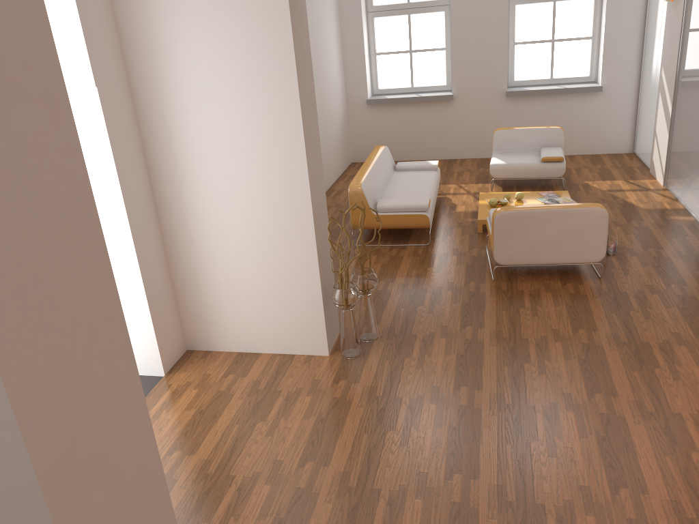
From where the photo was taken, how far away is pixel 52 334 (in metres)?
1.62

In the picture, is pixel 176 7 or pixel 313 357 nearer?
pixel 176 7

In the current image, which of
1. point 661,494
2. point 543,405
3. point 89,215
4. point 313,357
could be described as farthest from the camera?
point 313,357

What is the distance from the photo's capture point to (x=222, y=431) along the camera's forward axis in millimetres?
3652

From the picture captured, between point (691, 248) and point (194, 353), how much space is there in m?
4.52

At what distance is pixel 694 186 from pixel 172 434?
5616 mm

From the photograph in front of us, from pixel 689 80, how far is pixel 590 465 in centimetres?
503

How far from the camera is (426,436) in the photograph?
345cm

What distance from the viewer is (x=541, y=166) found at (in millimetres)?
7499

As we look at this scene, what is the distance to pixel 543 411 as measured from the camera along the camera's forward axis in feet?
11.7

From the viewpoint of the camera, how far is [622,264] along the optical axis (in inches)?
212

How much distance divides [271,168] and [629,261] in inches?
135

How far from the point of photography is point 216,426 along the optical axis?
146 inches

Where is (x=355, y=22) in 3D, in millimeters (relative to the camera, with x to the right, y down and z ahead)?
(97, -3592, 9088)

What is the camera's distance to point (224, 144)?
3898 millimetres

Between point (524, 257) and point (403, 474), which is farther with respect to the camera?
point (524, 257)

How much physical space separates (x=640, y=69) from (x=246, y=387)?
24.4ft

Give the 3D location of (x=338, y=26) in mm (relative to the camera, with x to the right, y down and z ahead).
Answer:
(-159, -3539, 9084)

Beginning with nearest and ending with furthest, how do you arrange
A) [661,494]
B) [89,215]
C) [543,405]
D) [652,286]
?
[89,215]
[661,494]
[543,405]
[652,286]

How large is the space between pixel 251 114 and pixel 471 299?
2368 mm

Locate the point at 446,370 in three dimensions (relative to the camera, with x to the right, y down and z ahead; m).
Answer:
(0.65, 0.73, 4.06)

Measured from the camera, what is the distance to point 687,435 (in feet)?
10.7

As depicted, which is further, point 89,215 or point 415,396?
point 415,396
